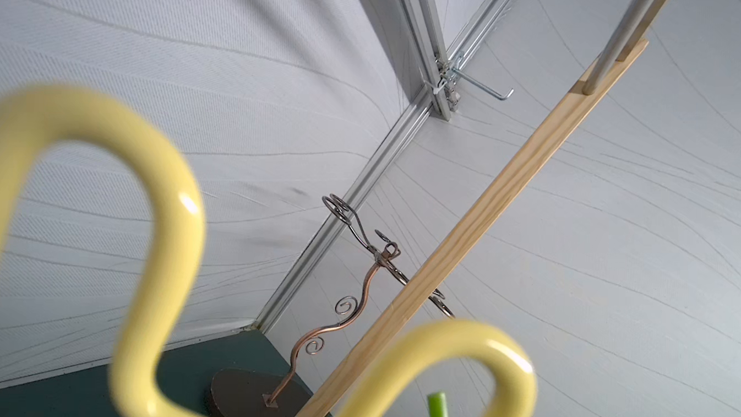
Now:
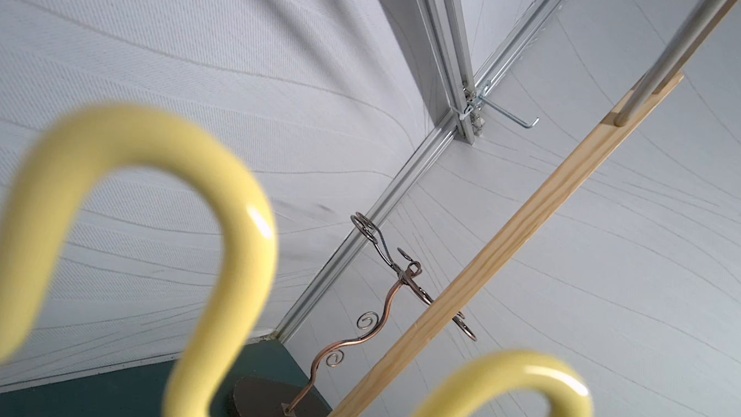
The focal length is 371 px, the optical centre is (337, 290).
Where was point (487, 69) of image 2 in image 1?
[461, 41]
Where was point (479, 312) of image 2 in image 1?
[459, 290]
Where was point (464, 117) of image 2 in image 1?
[438, 91]
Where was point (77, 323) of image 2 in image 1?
[41, 321]
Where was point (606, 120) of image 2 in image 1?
[575, 89]
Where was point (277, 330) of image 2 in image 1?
[258, 320]
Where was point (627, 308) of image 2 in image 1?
[605, 279]
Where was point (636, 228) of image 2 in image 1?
[612, 199]
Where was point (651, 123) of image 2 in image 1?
[625, 92]
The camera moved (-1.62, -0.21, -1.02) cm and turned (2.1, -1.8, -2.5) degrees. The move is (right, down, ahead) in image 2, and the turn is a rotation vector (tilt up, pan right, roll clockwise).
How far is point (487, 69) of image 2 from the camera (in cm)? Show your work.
Same point in image 1: (461, 41)
Lens distortion: small, but non-square pixels can throw off triangulation
Estimated depth ≈ 66.2 cm
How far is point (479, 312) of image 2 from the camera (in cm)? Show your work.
Same point in image 1: (459, 290)
Lens distortion: small
Corrected for the turn = (459, 290) rotated by (-2.1, 1.8, 2.5) degrees = (472, 309)
Disparity in x = 472 − 479 = -7 px, too small to triangulate
Estimated depth ≈ 70.3 cm
